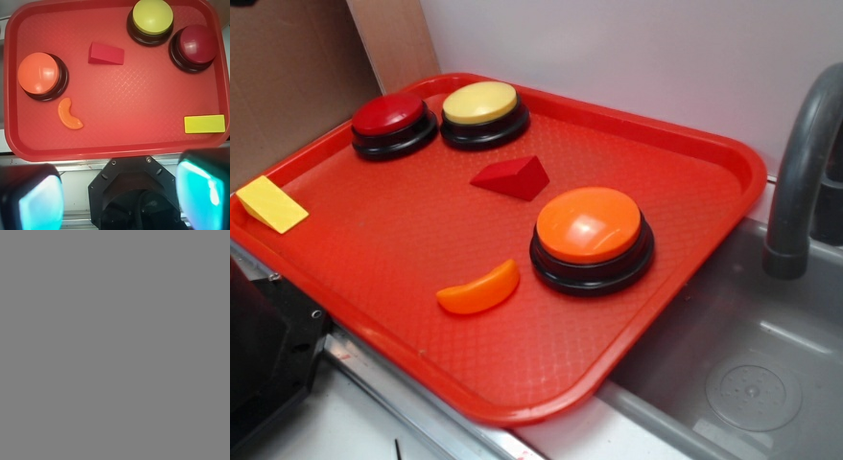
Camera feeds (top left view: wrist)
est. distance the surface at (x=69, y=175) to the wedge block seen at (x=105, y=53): 225 mm
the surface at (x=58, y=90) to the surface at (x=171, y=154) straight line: 230 mm
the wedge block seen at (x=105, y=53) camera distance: 275 mm
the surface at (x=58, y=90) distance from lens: 274 mm
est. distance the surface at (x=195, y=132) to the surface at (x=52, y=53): 297 mm
